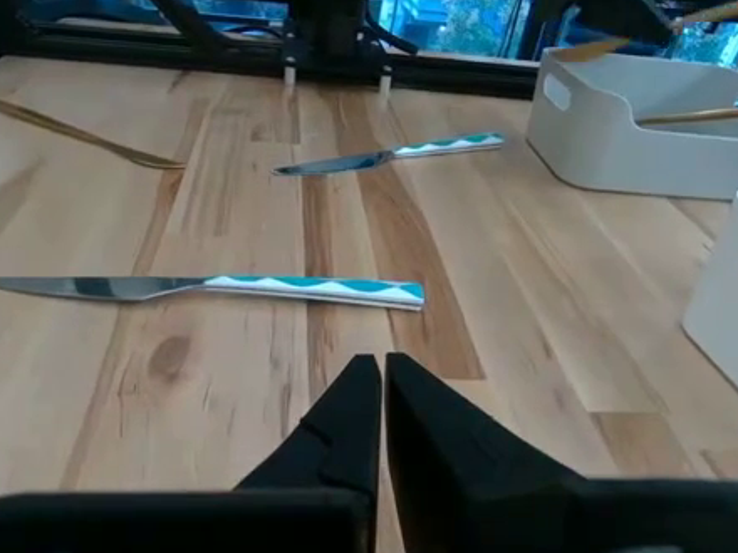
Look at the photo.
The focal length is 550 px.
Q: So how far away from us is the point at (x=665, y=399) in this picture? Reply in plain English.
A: Seen from the camera, the point at (x=665, y=399) lies at a depth of 281 millimeters.
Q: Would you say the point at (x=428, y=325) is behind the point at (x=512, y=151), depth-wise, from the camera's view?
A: no
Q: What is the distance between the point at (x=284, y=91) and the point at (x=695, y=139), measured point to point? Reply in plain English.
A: The real-world distance between the point at (x=284, y=91) and the point at (x=695, y=139) is approximately 382 millimeters.
